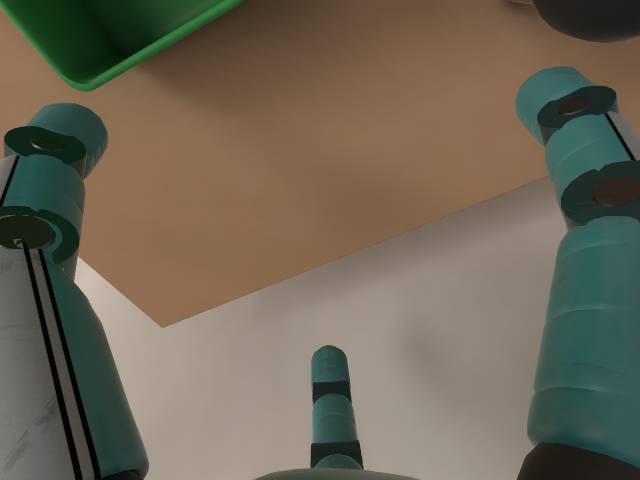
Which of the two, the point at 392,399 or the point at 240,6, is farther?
the point at 392,399

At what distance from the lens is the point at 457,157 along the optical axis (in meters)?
0.208

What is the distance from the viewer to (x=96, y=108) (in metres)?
0.183

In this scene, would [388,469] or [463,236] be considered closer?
[388,469]

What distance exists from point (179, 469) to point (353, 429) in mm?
207

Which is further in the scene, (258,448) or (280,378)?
(280,378)

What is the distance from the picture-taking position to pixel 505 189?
22.2 centimetres

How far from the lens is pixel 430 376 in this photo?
0.245m

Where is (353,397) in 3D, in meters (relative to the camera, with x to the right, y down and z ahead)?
(0.024, 0.112, 0.259)

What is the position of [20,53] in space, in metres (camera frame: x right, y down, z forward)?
(-0.138, -0.086, 0.167)

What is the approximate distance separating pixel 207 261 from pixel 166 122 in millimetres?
94

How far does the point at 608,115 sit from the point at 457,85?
0.368 feet

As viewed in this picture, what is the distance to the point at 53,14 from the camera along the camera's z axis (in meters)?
0.134

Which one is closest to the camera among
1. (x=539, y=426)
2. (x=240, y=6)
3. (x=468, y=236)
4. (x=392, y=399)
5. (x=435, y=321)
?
(x=539, y=426)

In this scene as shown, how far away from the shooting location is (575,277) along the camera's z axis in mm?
62

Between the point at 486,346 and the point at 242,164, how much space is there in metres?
0.196

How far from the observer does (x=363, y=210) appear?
0.226 metres

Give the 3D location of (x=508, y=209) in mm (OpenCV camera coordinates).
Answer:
(168, -27, 325)

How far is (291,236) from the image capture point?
236 mm

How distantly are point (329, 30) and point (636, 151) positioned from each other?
5.36 inches

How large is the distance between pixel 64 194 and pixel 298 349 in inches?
10.14

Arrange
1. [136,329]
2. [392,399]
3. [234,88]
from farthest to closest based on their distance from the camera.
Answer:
[136,329] → [392,399] → [234,88]

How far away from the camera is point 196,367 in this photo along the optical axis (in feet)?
1.168
